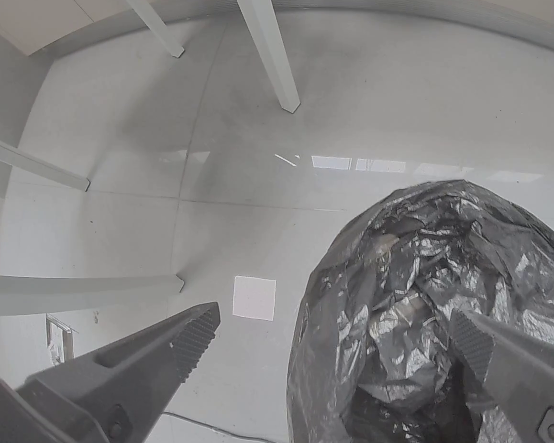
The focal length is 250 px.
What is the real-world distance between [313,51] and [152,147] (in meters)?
0.377

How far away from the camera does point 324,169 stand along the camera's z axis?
0.389 m

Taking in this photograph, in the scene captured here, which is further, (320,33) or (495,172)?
(320,33)

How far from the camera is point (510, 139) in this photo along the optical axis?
310 millimetres

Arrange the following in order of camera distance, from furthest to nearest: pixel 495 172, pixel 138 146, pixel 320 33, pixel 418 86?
1. pixel 138 146
2. pixel 320 33
3. pixel 418 86
4. pixel 495 172

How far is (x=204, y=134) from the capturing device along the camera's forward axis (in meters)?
0.449

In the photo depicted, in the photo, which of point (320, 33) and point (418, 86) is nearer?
point (418, 86)

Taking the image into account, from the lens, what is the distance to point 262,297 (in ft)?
1.282

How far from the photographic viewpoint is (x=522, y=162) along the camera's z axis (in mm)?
302

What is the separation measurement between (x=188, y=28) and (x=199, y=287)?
59.7 cm

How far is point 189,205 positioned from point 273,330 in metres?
0.252

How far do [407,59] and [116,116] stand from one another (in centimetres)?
65.9

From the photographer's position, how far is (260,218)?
1.329ft

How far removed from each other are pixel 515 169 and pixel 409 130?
21.9 cm

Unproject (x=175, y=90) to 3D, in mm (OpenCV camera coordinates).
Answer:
(-230, -273, 482)

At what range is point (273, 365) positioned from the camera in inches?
14.76

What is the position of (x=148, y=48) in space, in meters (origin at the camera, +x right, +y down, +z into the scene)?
(-0.358, -0.428, 0.527)

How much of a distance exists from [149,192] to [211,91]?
0.231 metres

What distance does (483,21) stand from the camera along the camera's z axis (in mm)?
313

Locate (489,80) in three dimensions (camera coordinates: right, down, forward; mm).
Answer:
(418, -278, 327)

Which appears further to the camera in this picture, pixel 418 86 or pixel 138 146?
pixel 138 146

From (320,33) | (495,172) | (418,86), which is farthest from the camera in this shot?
(320,33)

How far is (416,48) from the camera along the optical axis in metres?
0.370
